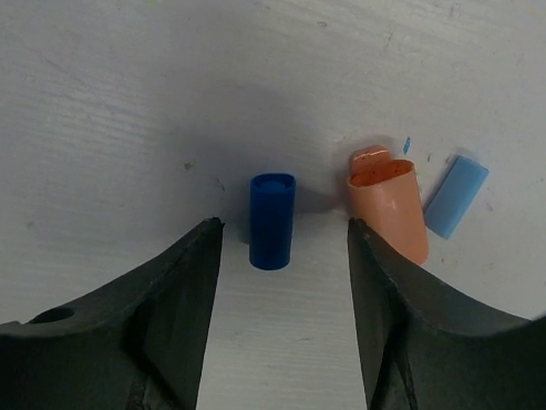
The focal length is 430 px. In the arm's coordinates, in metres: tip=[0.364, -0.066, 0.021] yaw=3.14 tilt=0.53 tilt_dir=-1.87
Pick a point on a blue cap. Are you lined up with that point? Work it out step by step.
Blue cap: pixel (273, 190)
Going straight down, the gripper lands at: (286, 225)
Gap right in the picture ≈ -0.005 m
Gap up in the picture ≈ 0.014 m
Picture right, in the arm's axes = (cos(yaw), sin(yaw)) = (cos(3.14), sin(3.14)) = (-1.000, 0.002)
Picture up, in the arm's axes = (-sin(yaw), cos(yaw)) = (-0.002, -1.000)
Move = gap right · picture right + gap up · picture up = -0.005 · (-1.000, 0.002) + 0.014 · (-0.002, -1.000) = (0.005, -0.014) m
New position = tip + move = (0.364, -0.066) + (0.005, -0.014) = (0.369, -0.080) m
Length of the move = √(0.005² + (-0.014)²) = 0.015 m
Lined up (within 0.02 m)? 0.015 < 0.02, so yes
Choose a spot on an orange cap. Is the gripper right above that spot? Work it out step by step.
Orange cap: pixel (383, 188)
Going straight down, the gripper lands at: (286, 225)
Gap right in the picture ≈ 0.031 m
Gap up in the picture ≈ 0.015 m
Picture right, in the arm's axes = (cos(yaw), sin(yaw)) = (cos(3.14), sin(3.14)) = (-1.000, 0.002)
Picture up, in the arm's axes = (-sin(yaw), cos(yaw)) = (-0.002, -1.000)
Move = gap right · picture right + gap up · picture up = 0.031 · (-1.000, 0.002) + 0.015 · (-0.002, -1.000) = (-0.031, -0.015) m
New position = tip + move = (0.364, -0.066) + (-0.031, -0.015) = (0.333, -0.081) m
Length of the move = √((-0.031)² + (-0.015)²) = 0.034 m
Lined up (within 0.02 m)? 0.034 ≥ 0.02, so no
